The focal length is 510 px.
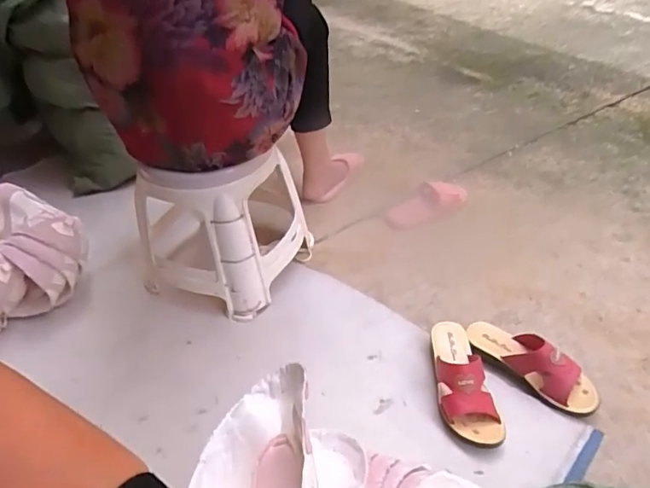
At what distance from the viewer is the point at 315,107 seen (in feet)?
3.686

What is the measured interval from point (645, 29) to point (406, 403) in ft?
6.867

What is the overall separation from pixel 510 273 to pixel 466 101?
0.809 metres

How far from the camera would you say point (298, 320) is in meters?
0.984

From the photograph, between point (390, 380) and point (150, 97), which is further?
point (390, 380)

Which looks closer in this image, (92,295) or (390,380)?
(390,380)

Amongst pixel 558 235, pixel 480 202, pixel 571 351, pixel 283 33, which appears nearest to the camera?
pixel 283 33

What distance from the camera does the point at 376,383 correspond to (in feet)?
2.872

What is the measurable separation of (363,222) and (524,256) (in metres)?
0.380

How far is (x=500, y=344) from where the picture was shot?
2.928 ft

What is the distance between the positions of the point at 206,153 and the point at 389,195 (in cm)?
63.0

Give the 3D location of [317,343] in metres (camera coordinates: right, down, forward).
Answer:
(-0.013, 0.183, 0.943)

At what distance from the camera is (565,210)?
1236mm

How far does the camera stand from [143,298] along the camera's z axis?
3.561 feet

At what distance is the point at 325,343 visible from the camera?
94.2 centimetres

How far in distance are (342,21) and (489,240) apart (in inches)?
66.06

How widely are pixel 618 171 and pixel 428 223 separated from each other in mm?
556

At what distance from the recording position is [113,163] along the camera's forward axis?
1344 mm

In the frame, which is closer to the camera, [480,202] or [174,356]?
[174,356]

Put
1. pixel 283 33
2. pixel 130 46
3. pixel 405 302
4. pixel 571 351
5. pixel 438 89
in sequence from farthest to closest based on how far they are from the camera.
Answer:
pixel 438 89 → pixel 405 302 → pixel 571 351 → pixel 283 33 → pixel 130 46

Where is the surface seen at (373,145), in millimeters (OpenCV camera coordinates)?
(145, -296, 1535)

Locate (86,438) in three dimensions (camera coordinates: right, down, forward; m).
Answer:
(-0.114, 0.093, 0.245)

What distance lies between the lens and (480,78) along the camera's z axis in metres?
1.804
